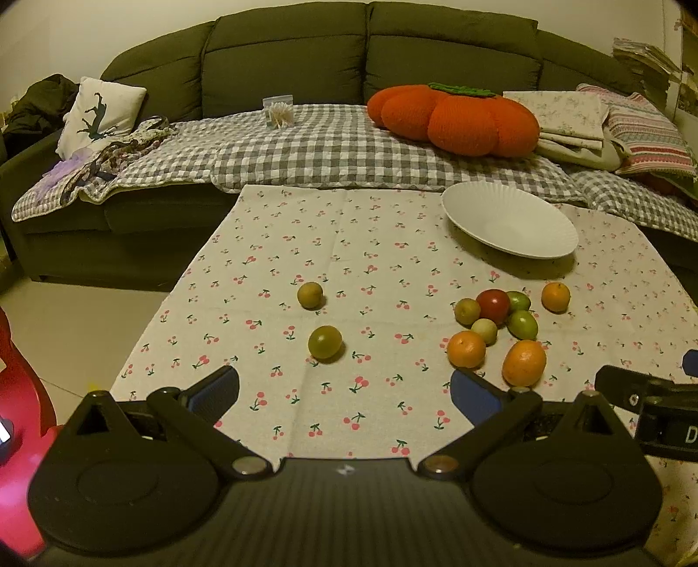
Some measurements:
Holding which one near the lens would still let the robot see more of the scene, the green round fruit near <326, 339> or the pumpkin-shaped orange cushion near <463, 124>?
Options: the pumpkin-shaped orange cushion | the green round fruit
-> the green round fruit
With only a small cloth at hand, which would be easier to cover completely, the pumpkin-shaped orange cushion near <463, 124> or the green round fruit near <326, 339>?
Options: the green round fruit | the pumpkin-shaped orange cushion
-> the green round fruit
